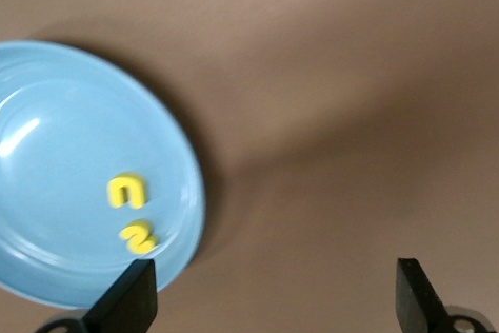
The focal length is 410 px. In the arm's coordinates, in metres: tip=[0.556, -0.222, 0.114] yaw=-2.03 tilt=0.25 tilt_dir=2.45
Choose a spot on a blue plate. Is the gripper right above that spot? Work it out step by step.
Blue plate: pixel (58, 121)
Going straight down, the gripper lands at: (298, 147)
Offset right in the picture ~ -0.162 m
Offset up in the picture ~ 0.020 m
Picture right, in the arm's axes = (cos(yaw), sin(yaw)) = (cos(-2.03), sin(-2.03)) = (-0.443, -0.896)
Picture up, in the arm's axes = (-sin(yaw), cos(yaw)) = (0.896, -0.443)
Move = offset right * picture right + offset up * picture up = -0.162 * (-0.443, -0.896) + 0.020 * (0.896, -0.443) = (0.090, 0.136) m
Target = tip + move = (0.556, -0.222) + (0.090, 0.136) = (0.646, -0.086) m
Distance to move = sqrt(0.090**2 + 0.136**2) = 0.163 m
Lined up (within 0.02 m)? 0.163 >= 0.02, so no
